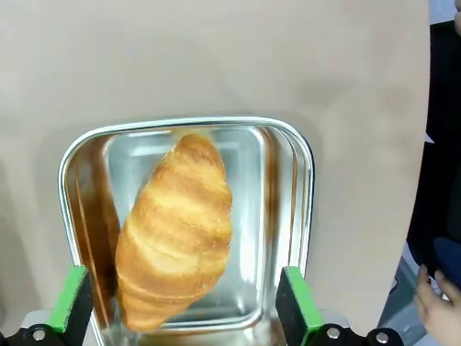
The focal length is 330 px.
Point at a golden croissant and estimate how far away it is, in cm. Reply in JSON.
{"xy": [174, 229], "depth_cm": 17.4}
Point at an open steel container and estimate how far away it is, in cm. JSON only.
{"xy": [294, 219], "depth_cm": 18.4}
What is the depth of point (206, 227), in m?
0.177
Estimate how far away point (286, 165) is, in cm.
18.1
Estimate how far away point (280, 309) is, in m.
0.122
